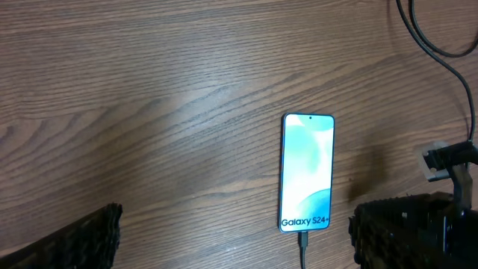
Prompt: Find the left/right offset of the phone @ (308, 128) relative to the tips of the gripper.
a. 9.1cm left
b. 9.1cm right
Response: b.

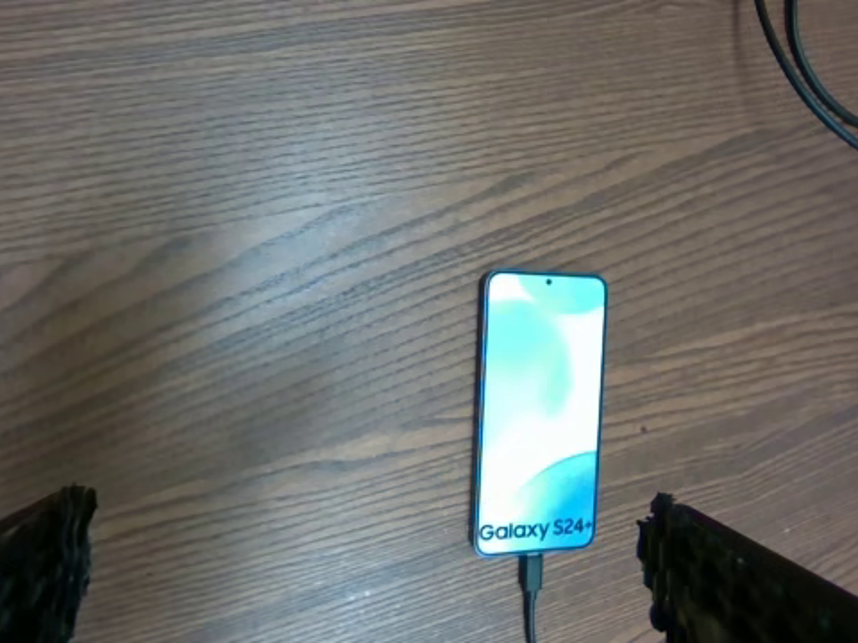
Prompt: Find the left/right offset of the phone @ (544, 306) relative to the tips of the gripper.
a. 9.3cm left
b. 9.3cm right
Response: b.

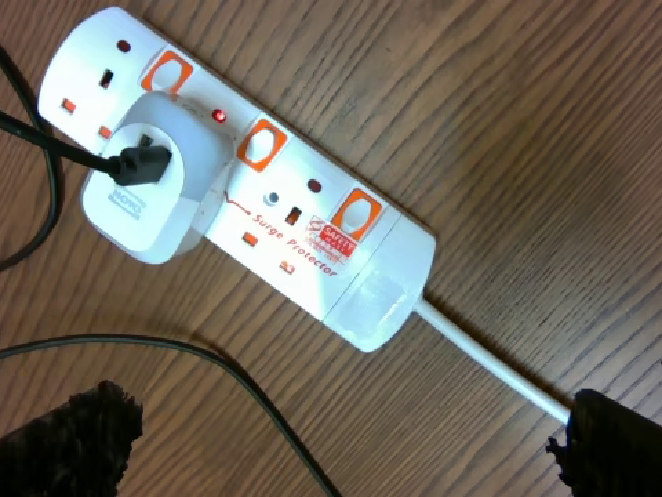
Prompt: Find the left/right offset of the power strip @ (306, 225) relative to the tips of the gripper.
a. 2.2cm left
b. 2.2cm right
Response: a.

